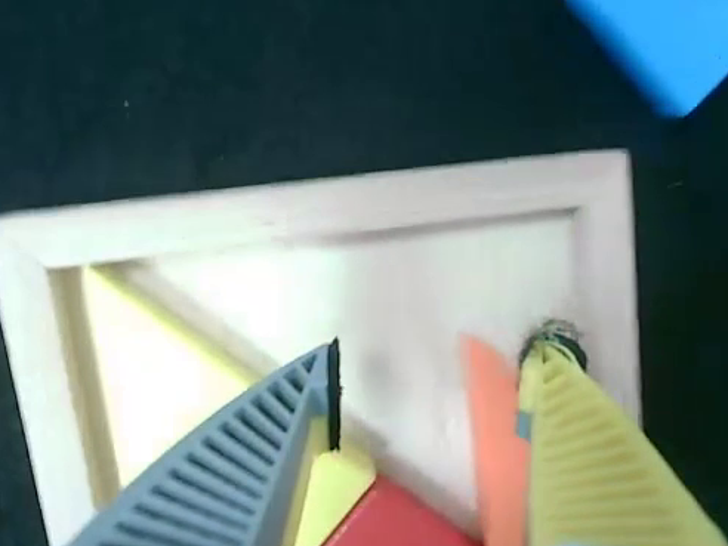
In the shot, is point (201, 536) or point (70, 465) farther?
point (70, 465)

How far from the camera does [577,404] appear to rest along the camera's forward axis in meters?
0.107

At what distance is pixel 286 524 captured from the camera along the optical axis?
0.309 feet

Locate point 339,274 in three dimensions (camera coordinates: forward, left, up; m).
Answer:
(0.132, 0.005, 0.000)

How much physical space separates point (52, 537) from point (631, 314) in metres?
0.123

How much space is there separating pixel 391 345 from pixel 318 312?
0.053ft

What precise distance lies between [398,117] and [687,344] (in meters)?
0.078

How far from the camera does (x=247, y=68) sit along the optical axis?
12.5 cm

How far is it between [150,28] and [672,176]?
10.5 cm

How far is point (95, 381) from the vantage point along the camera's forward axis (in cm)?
13.1

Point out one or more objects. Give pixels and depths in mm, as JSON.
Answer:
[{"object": "tray", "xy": [360, 199], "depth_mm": 128}]

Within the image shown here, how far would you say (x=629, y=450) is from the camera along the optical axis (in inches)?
3.80

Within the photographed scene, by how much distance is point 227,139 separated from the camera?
127 millimetres

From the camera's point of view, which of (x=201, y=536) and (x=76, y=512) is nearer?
(x=201, y=536)

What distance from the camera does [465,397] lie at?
138 millimetres

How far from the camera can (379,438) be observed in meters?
0.138

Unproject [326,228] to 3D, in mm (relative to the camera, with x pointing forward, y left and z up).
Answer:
(130, 7, 9)
